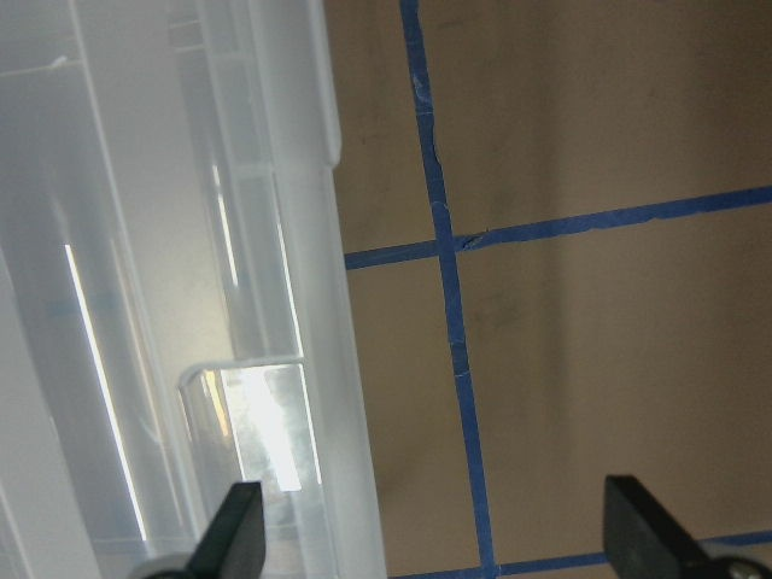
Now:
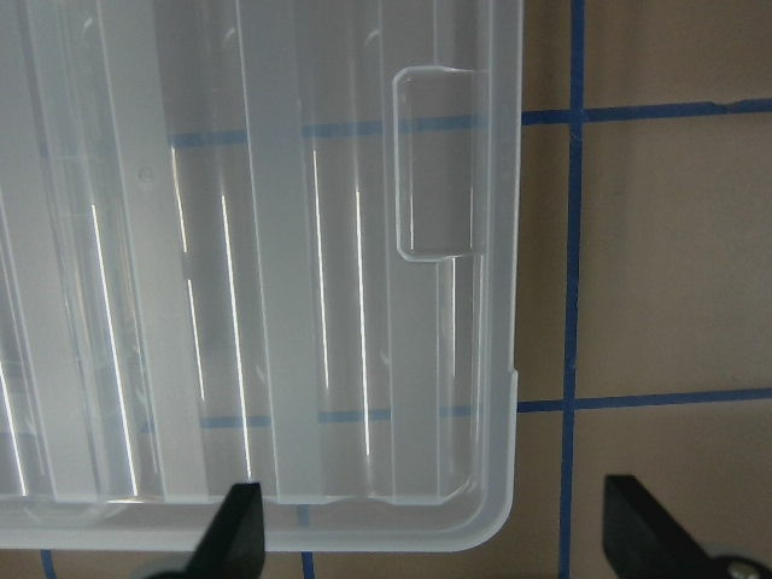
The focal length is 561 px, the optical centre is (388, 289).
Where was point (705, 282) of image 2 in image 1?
out of view
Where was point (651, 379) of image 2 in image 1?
out of view
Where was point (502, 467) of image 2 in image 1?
out of view
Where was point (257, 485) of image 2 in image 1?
on the gripper
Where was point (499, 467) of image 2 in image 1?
out of view
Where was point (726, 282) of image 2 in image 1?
out of view
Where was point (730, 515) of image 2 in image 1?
out of view
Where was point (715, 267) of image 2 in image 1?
out of view
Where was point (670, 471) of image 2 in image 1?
out of view
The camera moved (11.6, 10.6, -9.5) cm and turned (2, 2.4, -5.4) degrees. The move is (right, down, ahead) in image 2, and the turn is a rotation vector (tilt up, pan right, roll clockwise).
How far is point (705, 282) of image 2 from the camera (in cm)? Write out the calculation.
Match in image 1: out of view, so can't triangulate
Depth by eye ≈ 46.0 cm
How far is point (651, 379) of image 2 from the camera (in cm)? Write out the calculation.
Match in image 1: out of view, so can't triangulate
Depth by eye ≈ 48.1 cm
